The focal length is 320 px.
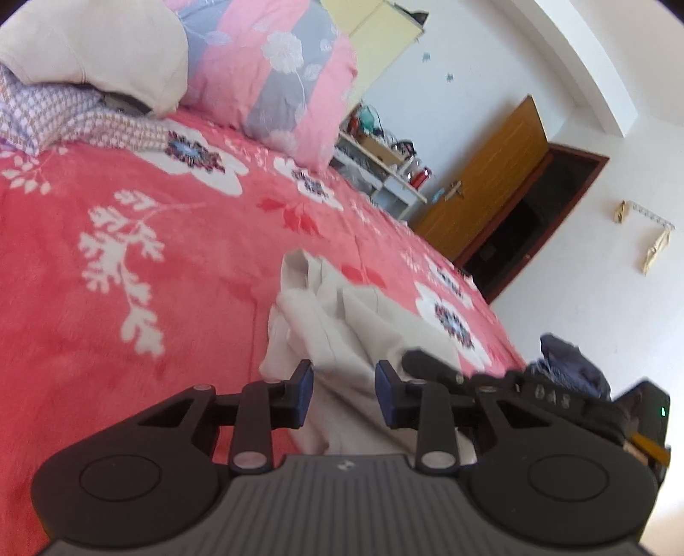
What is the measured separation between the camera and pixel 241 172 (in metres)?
0.492

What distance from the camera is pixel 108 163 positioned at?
0.244m

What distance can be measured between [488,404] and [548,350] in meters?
0.741

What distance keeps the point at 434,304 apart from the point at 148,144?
1.985ft

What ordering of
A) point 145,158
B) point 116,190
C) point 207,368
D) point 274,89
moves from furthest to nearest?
point 274,89 > point 145,158 > point 116,190 > point 207,368

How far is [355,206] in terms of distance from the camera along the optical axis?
0.942 m

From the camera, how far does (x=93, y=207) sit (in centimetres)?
18.5

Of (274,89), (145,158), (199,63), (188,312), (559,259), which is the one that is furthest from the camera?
(559,259)

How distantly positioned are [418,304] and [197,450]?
0.555 meters

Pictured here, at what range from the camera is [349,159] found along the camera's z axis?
6.895ft

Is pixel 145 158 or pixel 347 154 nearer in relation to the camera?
pixel 145 158

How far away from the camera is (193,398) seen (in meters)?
0.084

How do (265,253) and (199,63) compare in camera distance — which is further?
(199,63)

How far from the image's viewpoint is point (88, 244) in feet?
0.520

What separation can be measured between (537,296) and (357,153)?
160.9cm

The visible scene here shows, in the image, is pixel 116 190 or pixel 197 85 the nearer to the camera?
pixel 116 190

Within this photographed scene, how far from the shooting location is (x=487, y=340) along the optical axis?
0.773 metres

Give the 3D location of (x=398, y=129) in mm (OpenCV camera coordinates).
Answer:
(434, -1339, 2352)

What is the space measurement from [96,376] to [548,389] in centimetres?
21.3

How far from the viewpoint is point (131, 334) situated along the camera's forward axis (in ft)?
0.466

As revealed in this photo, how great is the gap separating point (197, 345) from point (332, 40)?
2.837ft

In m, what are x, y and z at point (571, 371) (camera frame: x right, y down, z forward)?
(0.521, 0.179, 0.585)

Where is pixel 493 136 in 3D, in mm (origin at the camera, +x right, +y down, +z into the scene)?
(1170, -1236, 2108)
